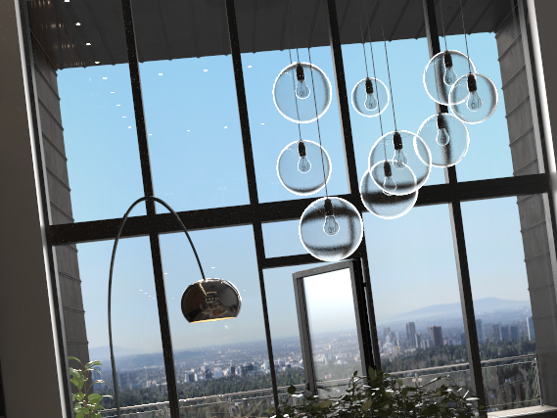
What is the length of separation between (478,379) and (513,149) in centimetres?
205

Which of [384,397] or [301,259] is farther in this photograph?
[301,259]

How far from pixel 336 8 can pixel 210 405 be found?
3535 mm

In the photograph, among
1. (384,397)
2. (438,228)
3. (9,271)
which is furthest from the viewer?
(438,228)

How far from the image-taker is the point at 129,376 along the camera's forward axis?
23.2ft

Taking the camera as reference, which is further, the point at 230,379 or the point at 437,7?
the point at 437,7

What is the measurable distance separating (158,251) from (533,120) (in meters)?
3.45

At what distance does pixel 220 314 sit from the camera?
4395mm

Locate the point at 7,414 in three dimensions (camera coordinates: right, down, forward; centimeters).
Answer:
(-213, 162, 672)

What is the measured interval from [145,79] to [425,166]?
4.71 meters

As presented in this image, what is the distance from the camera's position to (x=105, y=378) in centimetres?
706

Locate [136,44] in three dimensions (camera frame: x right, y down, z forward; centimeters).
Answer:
(-118, -136, 753)

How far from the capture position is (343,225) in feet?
10.2

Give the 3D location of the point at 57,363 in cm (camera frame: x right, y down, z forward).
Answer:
(-176, 123, 683)

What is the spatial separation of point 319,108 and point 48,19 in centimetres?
468

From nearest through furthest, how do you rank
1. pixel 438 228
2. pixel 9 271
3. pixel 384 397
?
1. pixel 384 397
2. pixel 9 271
3. pixel 438 228

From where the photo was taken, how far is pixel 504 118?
7579 mm

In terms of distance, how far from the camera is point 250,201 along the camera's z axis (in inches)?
285

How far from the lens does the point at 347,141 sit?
7373 mm

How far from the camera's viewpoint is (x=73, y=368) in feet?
23.2

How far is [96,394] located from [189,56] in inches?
116

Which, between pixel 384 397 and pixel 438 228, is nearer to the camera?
pixel 384 397

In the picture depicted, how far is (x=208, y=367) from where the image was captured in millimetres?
7112
